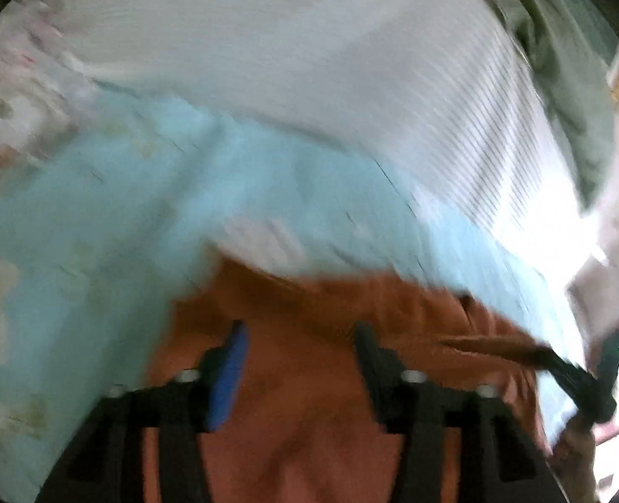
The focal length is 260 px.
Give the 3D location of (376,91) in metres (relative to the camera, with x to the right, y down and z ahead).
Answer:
(0.074, -0.177, 0.242)

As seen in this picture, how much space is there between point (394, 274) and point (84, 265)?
0.241 meters

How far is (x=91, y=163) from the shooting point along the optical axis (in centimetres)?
15.6

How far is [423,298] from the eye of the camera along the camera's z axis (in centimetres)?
20.9

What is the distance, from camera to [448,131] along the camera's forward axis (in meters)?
0.271

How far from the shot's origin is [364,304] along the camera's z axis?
0.190m

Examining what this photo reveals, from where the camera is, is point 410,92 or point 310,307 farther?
point 410,92

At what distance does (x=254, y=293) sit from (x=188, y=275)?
1.81 inches

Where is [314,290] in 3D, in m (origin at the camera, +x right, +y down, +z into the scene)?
(0.003, 0.028, 0.183)

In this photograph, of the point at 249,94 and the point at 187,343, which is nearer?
the point at 187,343

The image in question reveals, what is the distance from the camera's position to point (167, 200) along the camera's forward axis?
0.174 metres

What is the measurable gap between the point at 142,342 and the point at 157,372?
0.020 metres

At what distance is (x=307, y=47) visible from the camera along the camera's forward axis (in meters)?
0.206

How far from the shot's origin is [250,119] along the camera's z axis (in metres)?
0.256

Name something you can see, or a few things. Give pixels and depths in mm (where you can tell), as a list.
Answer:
- orange knit sweater [305, 419]
- white striped quilt [347, 82]: 236 mm
- green patterned cloth [558, 61]
- light blue floral bedsheet [95, 229]: 138 mm

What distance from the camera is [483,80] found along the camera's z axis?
20.9cm

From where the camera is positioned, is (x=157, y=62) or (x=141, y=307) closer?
(x=141, y=307)

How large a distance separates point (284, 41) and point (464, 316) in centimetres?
33.1
